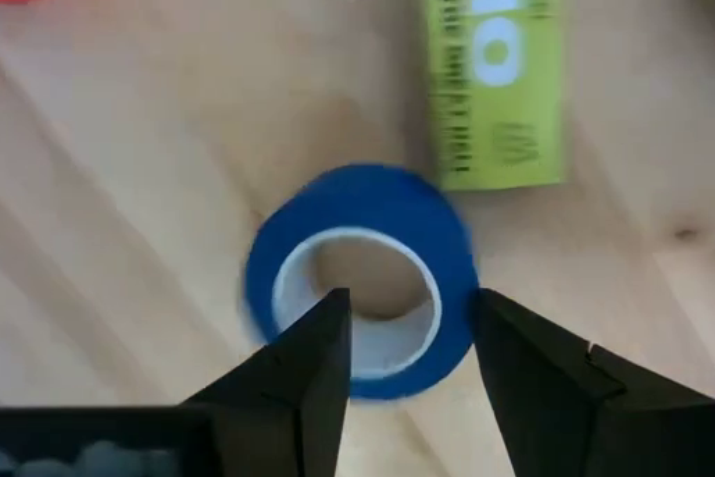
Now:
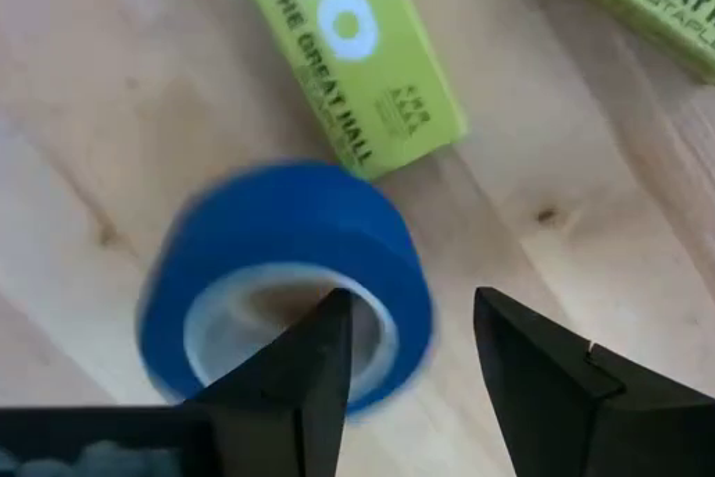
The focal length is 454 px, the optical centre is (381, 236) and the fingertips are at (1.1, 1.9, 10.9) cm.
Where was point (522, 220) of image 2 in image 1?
[660, 234]
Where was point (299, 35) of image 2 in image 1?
[451, 44]
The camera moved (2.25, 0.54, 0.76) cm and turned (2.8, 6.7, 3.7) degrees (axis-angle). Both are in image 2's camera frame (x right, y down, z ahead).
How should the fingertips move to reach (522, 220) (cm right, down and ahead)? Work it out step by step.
Same point in image 1: (660, 234)
Lens distortion: small
Without the rotation = (660, 234) rotated by (-2.8, -6.7, -3.7) degrees = (592, 240)
Shift in x = 592 − 522 = 70 px
Pixels from centre = 592 − 381 = 211 px
Depth = (focal length × move right − pixels from centre × move ahead) / shift = (454 × 2.25 − 211 × 0.76) / 70 = (1021.5 − 160.36) / 70 = 861.14 / 70 = 12.3 cm
Right of the camera = (x − centre x) × depth / focal length = (522 − 381) × 12.3 / 454 = 3.8 cm
Down from the camera = (y − centre y) × depth / focal length = (220 − 236) × 12.3 / 454 = -0.4 cm
From the fingertips = (right, down, depth) − fingertips = (3.8, -0.4, 12.3) − (1.1, 1.9, 10.9) = (2.7, -2.3, 1.4) cm
Would closing now pinch that exact spot? no
